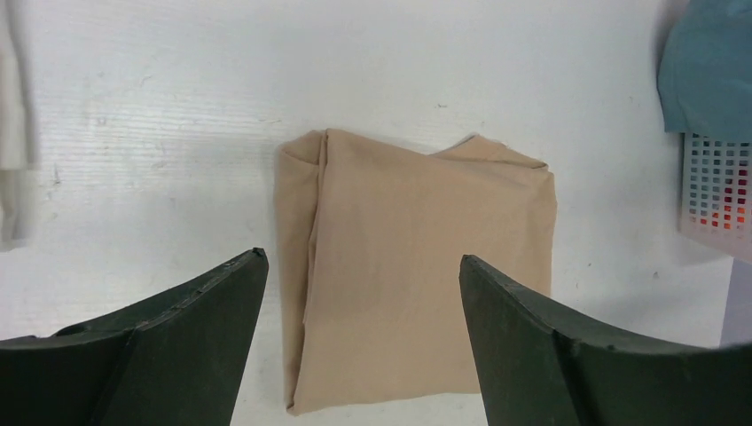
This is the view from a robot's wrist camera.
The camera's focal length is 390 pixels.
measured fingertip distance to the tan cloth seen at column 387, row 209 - 0.177 m
